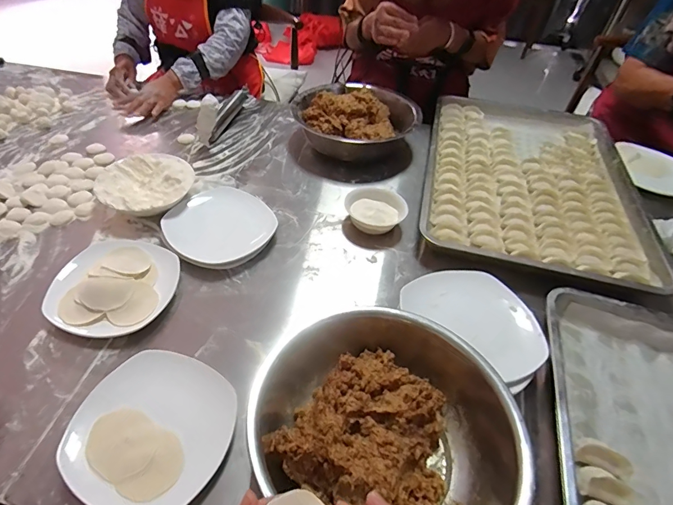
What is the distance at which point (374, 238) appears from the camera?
741 mm

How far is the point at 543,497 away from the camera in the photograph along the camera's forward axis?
0.48 m

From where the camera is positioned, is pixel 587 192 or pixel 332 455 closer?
pixel 332 455

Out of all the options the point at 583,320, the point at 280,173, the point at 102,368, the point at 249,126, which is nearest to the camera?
the point at 102,368

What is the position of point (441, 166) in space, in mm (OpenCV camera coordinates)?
(215, -181, 880)

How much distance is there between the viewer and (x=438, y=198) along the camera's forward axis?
0.80 meters

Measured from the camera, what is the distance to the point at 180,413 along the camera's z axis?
1.524ft

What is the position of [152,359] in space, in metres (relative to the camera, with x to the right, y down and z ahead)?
(-0.240, 0.139, 0.505)

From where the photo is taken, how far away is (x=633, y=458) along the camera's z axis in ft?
1.67

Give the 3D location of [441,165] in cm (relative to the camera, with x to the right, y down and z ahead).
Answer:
(21.6, -18.3, 88.2)

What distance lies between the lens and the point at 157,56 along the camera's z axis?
120.6 centimetres

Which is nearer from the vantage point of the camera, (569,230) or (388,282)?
(388,282)

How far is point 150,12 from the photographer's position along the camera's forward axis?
3.419ft

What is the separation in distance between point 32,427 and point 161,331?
0.598 feet

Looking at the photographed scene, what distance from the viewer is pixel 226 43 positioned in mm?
996

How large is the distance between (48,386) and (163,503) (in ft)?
0.72

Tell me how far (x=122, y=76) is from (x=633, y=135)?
1.35 metres

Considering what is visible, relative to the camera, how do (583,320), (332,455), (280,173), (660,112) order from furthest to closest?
(660,112)
(280,173)
(583,320)
(332,455)

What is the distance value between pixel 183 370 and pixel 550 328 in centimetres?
48.7

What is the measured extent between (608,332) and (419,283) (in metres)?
0.28

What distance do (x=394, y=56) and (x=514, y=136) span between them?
0.37 metres

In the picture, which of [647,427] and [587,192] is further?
[587,192]

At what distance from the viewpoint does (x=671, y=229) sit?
775mm
